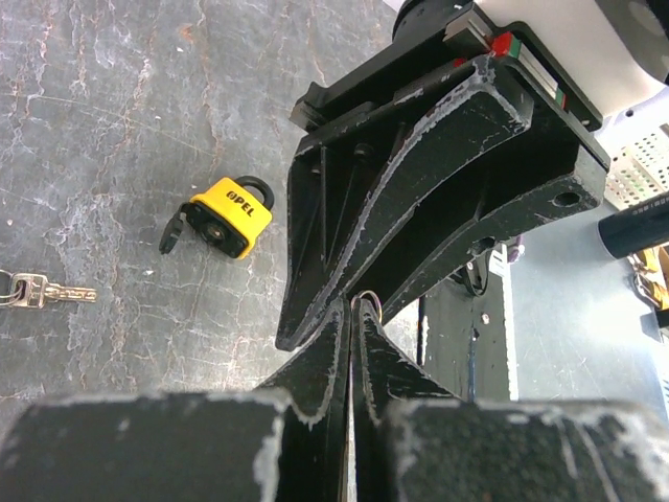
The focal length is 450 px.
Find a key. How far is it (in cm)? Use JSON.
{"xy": [38, 290], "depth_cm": 23.8}
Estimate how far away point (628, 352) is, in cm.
62.4
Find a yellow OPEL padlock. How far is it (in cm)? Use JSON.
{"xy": [228, 217], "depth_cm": 29.2}
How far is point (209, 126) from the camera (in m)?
0.347
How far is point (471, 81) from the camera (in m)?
0.116
